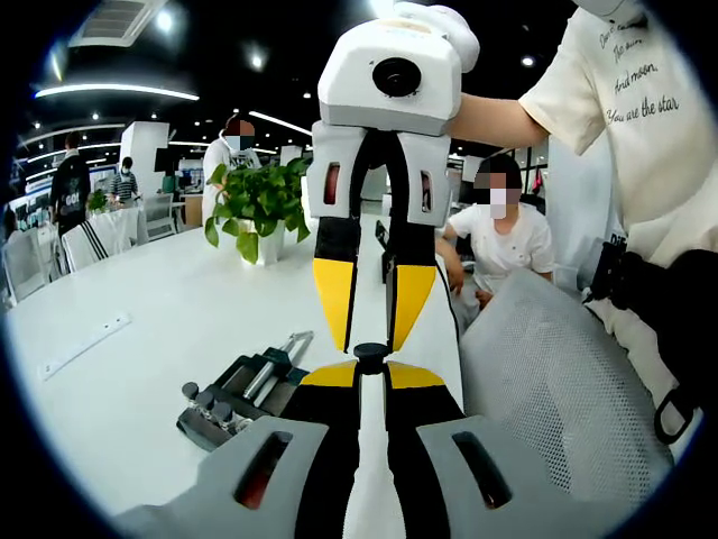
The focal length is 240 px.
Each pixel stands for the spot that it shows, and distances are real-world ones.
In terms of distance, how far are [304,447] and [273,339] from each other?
33.7 centimetres

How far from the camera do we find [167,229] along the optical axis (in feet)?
6.678

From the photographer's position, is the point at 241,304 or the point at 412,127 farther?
the point at 241,304

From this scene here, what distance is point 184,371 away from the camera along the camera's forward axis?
230mm

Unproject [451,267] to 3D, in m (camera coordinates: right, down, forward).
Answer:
(0.308, 0.031, 0.838)

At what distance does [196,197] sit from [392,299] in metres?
4.201

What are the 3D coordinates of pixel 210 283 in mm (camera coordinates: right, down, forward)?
(-394, 61, 495)

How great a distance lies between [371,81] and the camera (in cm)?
9.1

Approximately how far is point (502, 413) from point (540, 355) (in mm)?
84

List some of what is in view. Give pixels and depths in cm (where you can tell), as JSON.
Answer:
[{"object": "mesh chair", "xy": [561, 381]}, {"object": "potted plant", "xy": [255, 201], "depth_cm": 56.4}]

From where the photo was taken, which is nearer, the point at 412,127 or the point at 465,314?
the point at 412,127

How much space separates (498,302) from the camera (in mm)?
328

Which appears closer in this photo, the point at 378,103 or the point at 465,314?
the point at 378,103

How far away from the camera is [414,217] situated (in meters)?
0.125

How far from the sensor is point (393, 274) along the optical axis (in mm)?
123

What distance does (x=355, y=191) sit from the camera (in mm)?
134

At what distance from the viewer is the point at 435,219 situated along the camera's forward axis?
12.6cm

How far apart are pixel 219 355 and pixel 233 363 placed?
0.049 metres
